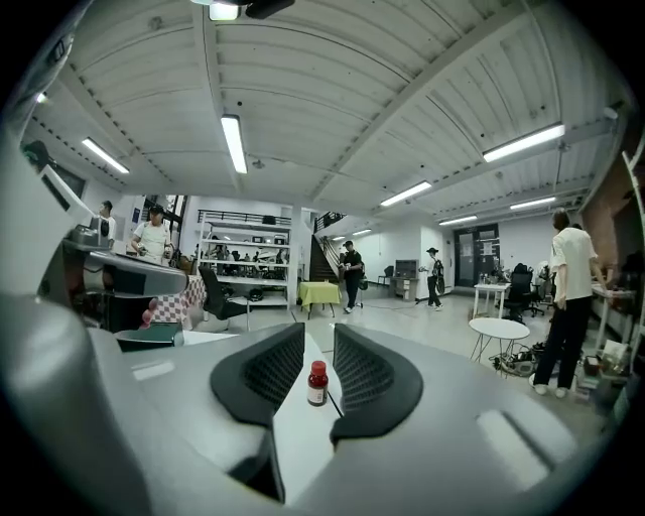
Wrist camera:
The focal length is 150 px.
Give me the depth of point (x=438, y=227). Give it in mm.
4558 mm.
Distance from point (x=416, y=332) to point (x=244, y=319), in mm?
Approximately 3039 mm.
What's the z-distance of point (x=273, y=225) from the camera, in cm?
About 323.5 cm.
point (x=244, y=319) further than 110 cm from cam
yes
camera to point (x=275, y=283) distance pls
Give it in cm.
It's roughly 335.9 cm from the lens.
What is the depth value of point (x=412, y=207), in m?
About 4.086 m.
